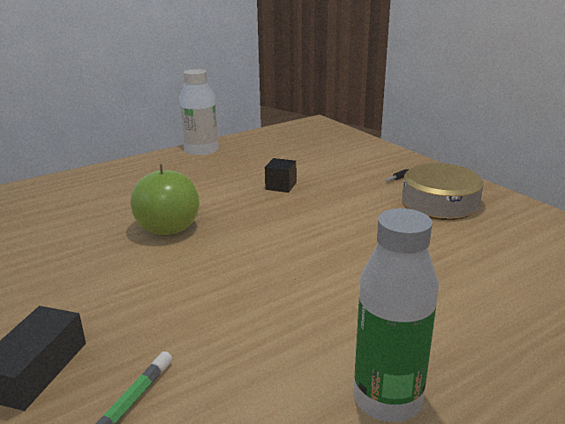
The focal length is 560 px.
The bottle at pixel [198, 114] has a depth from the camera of 75.8 cm.
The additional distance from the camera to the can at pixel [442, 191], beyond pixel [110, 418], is 23.5 cm.
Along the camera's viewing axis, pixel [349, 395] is 37.8 cm out.
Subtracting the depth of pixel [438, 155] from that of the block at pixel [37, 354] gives -58.4 cm.
